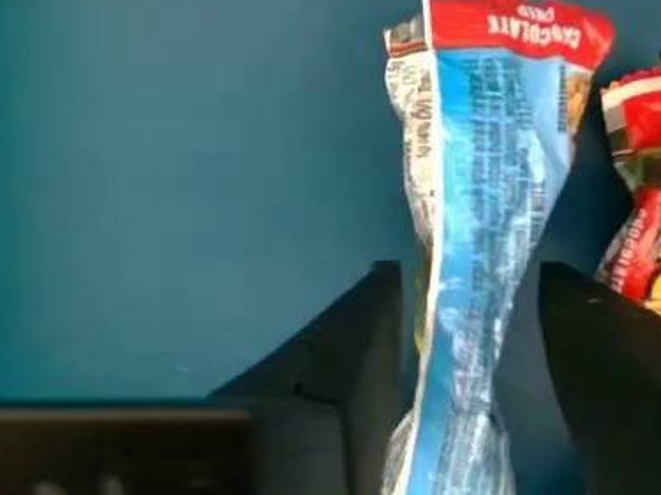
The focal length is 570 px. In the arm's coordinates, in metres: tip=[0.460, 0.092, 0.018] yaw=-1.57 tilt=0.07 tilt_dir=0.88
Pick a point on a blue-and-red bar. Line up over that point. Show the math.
Blue-and-red bar: pixel (485, 184)
Spot straight below the gripper: (472, 282)
Offset right in the image ≈ 0.001 m
Offset up in the image ≈ 0.024 m
Image right, in the arm's axes = (cos(yaw), sin(yaw)) = (cos(-1.57), sin(-1.57)) = (0.001, -1.000)
Image up, in the arm's axes = (-sin(yaw), cos(yaw)) = (1.000, 0.001)
Move = offset right × image right + offset up × image up = 0.001 × (0.001, -1.000) + 0.024 × (1.000, 0.001) = (0.024, -0.001) m
Goal = tip + move = (0.460, 0.092) + (0.024, -0.001) = (0.484, 0.091) m
Distance to move = √(0.024² + (-0.001)²) = 0.024 m
Lined up to begin with (within 0.02 m)? 0.024 ≥ 0.02, so no
